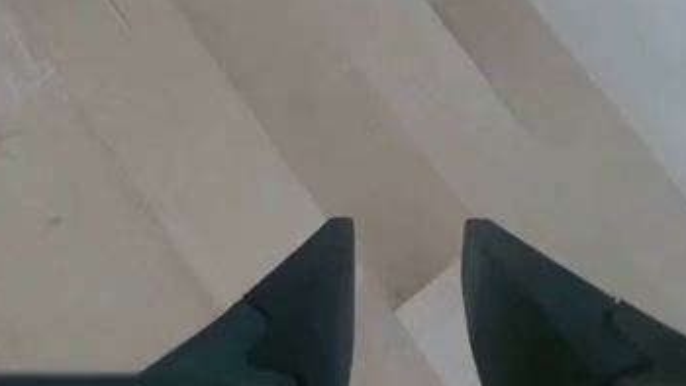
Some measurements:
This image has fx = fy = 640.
Query: How far is the surface at (46, 65) from me, looking through this camera?
Result: 20.2 cm
Query: Find the distance between the surface at (643, 375) and the camera.
Result: 5.7 cm
Query: So how far away from us is the surface at (144, 306) in this picture?
Result: 18.8 cm
Query: Work out whether the surface at (639, 20) or the surface at (379, 371) is the more distant one.
Result: the surface at (639, 20)
Query: In this picture, how far from the camera is the surface at (2, 365)?
Result: 17.4 cm
Query: Work out how far the surface at (104, 249) is from the camera's viewpoint.
Result: 18.8 cm
